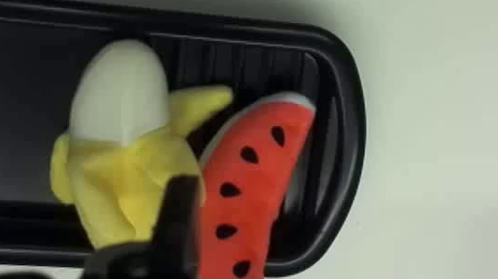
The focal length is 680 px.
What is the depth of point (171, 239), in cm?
12.6
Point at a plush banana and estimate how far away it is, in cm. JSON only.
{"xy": [121, 151], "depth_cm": 34.9}
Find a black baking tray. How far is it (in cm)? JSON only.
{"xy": [2, 50], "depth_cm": 37.9}
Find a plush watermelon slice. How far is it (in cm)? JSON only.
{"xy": [252, 154], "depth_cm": 36.6}
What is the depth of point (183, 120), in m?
0.375
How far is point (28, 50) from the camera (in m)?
0.380
